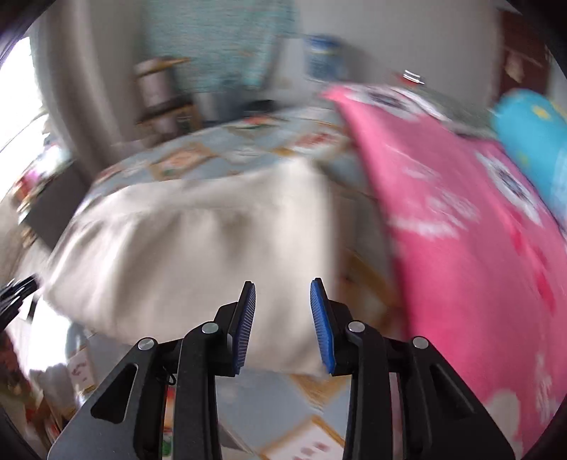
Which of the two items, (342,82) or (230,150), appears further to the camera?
(342,82)

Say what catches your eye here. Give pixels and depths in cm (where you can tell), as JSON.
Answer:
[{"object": "folded cream garment", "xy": [198, 244]}, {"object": "patterned worktop", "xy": [248, 400], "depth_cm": 14.3}, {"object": "pink printed cloth", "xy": [460, 248], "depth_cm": 18.0}]

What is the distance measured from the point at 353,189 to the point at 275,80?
1736 millimetres

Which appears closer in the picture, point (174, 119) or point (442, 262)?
point (442, 262)

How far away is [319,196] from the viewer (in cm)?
21.4

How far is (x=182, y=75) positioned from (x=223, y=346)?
206.4cm

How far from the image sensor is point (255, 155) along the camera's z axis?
0.39 metres

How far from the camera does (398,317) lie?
0.535ft

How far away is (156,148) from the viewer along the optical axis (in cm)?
48.5

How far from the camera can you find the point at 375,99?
0.45m

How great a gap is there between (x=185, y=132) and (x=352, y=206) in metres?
1.86

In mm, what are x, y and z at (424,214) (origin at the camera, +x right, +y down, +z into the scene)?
(177, -24, 227)

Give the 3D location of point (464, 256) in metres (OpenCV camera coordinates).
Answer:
(0.198, 0.024, 0.171)

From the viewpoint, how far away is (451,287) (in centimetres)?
16.4

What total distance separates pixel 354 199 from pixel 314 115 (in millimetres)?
308

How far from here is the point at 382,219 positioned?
23.2 centimetres

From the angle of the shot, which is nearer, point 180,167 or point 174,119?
point 180,167

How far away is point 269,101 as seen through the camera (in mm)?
1505
